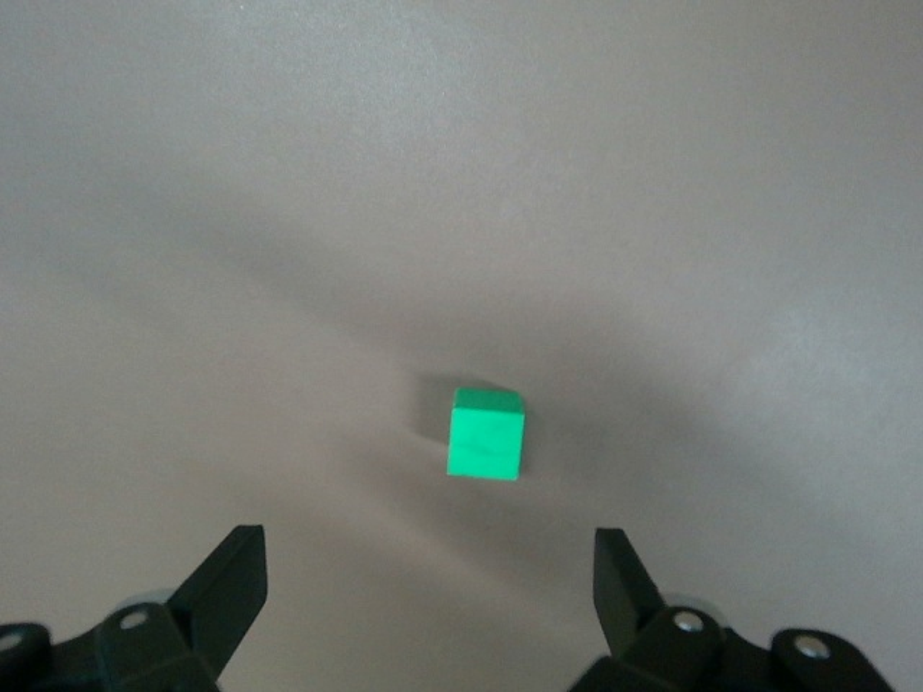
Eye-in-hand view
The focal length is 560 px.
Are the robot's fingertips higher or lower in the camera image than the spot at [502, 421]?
lower
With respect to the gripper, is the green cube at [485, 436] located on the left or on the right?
right
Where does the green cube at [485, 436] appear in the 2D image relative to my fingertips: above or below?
above
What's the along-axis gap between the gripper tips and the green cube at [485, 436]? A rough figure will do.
9 cm
